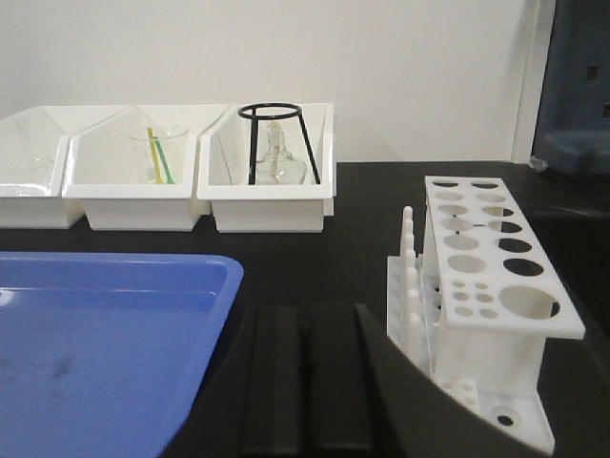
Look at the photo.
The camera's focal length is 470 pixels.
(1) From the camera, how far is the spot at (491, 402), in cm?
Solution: 31.0
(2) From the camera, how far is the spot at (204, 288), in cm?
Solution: 45.0
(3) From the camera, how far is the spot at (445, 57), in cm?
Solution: 73.4
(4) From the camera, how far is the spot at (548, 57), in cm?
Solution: 70.5
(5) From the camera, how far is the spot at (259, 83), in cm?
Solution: 77.5
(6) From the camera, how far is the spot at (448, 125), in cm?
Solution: 77.7
